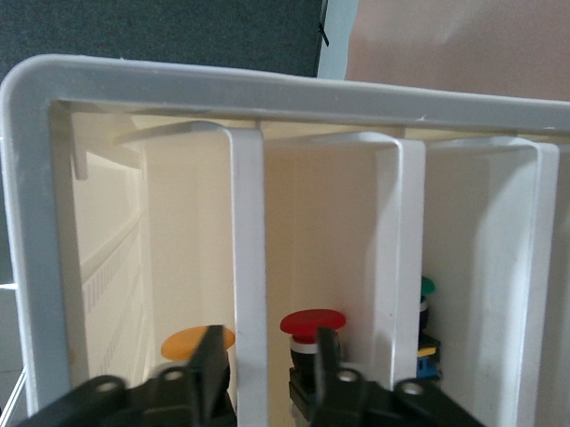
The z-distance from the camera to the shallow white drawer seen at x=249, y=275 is 13.1 cm.
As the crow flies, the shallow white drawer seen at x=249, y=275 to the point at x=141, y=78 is 7.3 cm.
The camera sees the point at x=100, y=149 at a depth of 17.9 cm.
